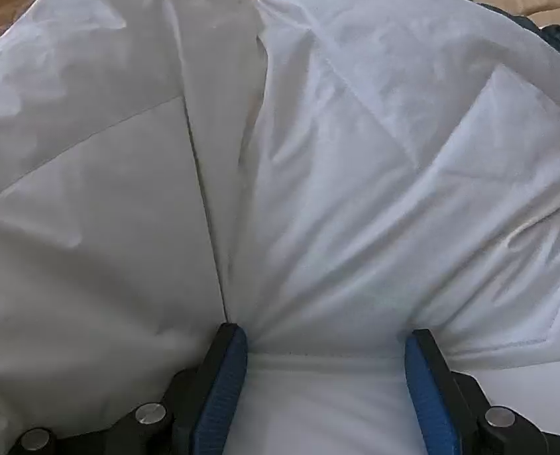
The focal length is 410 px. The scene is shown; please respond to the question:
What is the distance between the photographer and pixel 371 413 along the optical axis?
0.316 ft

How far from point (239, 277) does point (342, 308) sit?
0.029 metres

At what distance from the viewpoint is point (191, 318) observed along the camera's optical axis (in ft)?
0.341

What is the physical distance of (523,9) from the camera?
468mm

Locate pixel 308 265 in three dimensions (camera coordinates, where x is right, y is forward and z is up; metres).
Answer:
(0.008, 0.108, -0.010)

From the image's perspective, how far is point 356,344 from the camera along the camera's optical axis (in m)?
0.109

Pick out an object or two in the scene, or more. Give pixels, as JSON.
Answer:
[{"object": "puffy white quilted jacket", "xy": [366, 152]}]

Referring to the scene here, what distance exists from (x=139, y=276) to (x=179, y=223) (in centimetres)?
1.7

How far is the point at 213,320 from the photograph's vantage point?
0.107 m

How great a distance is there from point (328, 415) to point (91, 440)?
0.193ft

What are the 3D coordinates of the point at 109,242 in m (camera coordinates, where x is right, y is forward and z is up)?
(-0.042, 0.093, -0.003)

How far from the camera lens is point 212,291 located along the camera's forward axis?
0.351 feet

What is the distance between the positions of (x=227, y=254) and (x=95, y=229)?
36 mm

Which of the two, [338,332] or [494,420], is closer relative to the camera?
[494,420]

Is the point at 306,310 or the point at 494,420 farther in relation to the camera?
the point at 306,310

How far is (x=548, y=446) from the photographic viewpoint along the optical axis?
0.058 m

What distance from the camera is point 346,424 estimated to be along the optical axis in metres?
0.094
